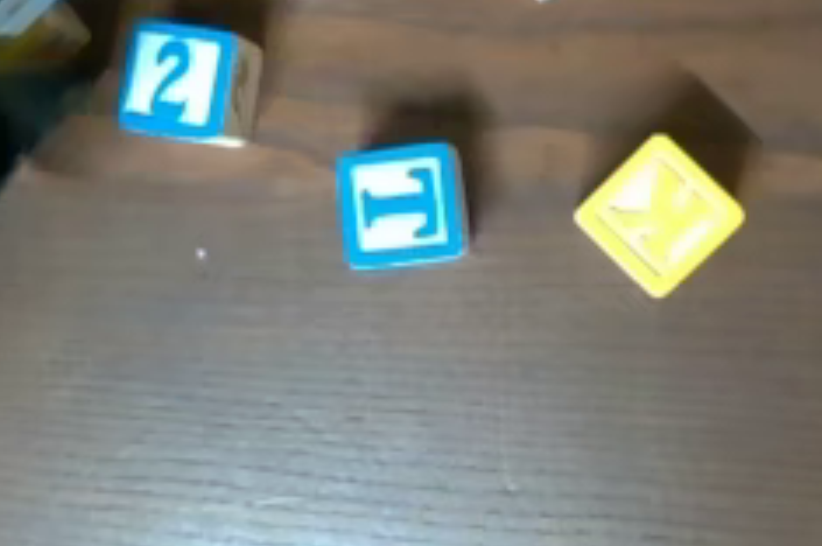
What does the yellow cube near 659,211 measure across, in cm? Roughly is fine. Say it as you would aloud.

Three centimetres.

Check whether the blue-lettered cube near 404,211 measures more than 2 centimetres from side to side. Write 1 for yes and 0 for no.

1

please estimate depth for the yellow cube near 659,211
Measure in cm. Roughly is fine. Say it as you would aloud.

Twenty-eight centimetres.

